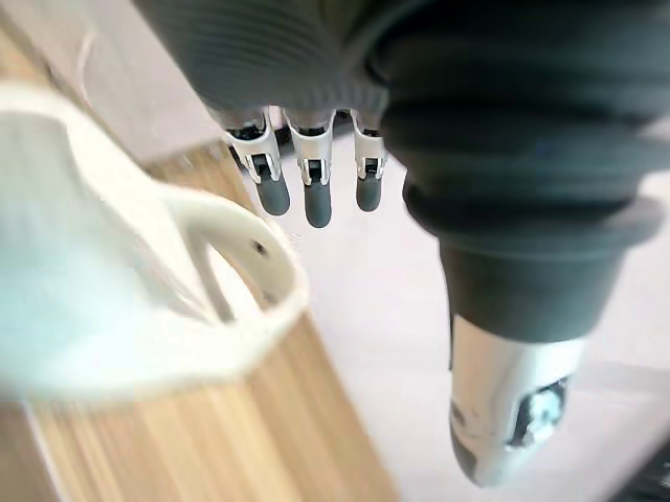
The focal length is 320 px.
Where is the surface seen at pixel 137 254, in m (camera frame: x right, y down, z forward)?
(-0.076, -0.002, 0.116)

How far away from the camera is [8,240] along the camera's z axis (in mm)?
105

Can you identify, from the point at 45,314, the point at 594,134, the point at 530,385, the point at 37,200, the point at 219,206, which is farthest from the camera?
the point at 219,206

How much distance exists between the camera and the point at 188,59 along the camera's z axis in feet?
0.208

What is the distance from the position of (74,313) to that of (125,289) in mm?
44

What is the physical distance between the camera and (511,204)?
1.95 inches

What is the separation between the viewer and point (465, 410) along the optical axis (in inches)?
2.96

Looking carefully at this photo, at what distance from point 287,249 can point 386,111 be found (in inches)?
5.56

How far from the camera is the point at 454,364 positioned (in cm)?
7.5

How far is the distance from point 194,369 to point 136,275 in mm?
75

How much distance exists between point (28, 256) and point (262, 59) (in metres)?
0.107

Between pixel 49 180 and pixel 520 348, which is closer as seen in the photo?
pixel 520 348

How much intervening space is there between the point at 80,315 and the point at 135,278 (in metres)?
0.053

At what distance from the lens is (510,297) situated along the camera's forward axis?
0.181ft

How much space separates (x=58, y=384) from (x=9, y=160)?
0.097 m

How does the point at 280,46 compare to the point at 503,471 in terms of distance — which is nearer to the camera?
the point at 280,46

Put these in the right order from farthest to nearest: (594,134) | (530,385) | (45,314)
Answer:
(45,314) → (530,385) → (594,134)

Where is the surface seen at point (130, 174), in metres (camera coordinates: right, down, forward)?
(-0.095, -0.038, 0.140)

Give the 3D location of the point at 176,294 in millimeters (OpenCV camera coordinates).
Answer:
(-71, 14, 133)

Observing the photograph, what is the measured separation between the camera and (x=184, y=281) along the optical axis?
0.126 meters

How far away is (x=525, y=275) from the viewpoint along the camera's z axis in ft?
0.172

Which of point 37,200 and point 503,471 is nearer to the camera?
point 503,471

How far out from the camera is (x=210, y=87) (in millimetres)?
72
